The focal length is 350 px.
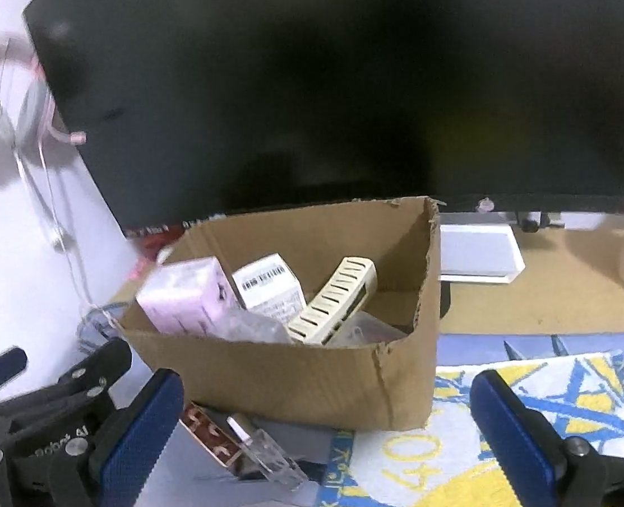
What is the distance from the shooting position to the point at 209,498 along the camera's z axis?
0.205 metres

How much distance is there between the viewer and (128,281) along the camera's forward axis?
1.726 feet

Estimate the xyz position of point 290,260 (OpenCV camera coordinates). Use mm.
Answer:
(-22, 7, 347)

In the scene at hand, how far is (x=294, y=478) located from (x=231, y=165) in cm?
27.3

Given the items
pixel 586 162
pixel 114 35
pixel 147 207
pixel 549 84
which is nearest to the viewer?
pixel 549 84

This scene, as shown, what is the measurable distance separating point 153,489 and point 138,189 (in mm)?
322

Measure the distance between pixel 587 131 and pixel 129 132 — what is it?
43.1 centimetres

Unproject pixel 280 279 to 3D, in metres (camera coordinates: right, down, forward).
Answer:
(-0.025, 0.020, 0.275)

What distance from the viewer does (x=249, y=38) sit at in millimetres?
233

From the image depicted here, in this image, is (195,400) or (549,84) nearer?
(549,84)

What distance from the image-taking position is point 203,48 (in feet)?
0.803

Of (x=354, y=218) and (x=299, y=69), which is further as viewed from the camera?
(x=354, y=218)

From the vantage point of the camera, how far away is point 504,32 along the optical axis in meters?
0.178

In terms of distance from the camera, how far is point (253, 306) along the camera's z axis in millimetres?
259

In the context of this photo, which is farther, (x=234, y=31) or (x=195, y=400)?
(x=195, y=400)

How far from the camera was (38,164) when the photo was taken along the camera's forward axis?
395mm

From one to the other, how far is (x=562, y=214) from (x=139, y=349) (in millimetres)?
530

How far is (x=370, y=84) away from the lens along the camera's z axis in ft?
0.778

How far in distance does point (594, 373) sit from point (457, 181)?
203 mm

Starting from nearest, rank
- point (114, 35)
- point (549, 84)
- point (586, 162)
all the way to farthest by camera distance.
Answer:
point (549, 84) → point (586, 162) → point (114, 35)

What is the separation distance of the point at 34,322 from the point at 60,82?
1.101 feet

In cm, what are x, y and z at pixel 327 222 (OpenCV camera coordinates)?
(1.3, -2.7, 30.7)

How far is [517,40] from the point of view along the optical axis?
179 mm
